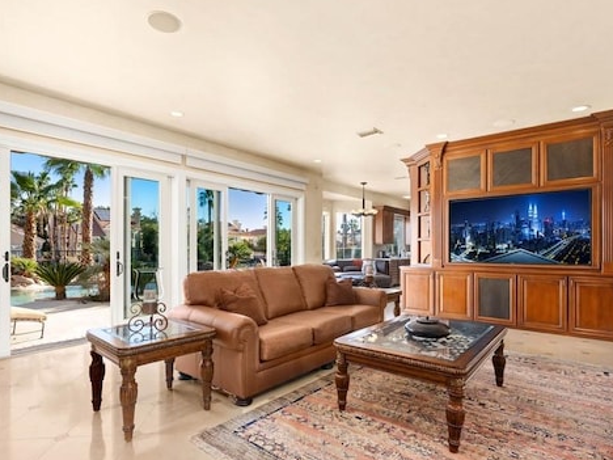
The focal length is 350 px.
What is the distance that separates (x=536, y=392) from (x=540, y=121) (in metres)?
3.31

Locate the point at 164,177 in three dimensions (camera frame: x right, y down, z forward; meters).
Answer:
(-1.96, -0.71, 4.79)

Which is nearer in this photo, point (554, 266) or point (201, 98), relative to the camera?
point (201, 98)

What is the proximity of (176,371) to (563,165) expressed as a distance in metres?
5.15

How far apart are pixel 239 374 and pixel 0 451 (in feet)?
4.56

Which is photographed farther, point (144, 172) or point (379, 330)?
point (144, 172)

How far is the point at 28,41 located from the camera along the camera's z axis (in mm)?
2606

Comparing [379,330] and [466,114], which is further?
[466,114]

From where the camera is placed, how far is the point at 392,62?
3043 mm

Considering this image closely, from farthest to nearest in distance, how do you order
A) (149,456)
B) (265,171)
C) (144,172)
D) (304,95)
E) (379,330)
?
(265,171)
(144,172)
(304,95)
(379,330)
(149,456)

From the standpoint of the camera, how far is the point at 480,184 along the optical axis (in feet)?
17.3

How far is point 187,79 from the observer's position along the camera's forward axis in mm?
3297

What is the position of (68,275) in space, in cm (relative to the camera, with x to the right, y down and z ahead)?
(-409, 79, 586)

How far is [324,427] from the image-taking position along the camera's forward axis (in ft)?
7.19

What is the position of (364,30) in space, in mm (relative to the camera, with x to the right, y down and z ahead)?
(405, -1414, 2593)

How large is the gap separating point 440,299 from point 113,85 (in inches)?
198

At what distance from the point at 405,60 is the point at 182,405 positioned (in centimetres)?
321

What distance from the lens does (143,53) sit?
283 centimetres

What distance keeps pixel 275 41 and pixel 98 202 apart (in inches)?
179

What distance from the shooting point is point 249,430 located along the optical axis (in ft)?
7.00

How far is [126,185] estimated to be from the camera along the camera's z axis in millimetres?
4398

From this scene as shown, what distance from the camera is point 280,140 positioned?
5.27m

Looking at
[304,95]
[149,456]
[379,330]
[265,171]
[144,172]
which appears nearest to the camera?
[149,456]
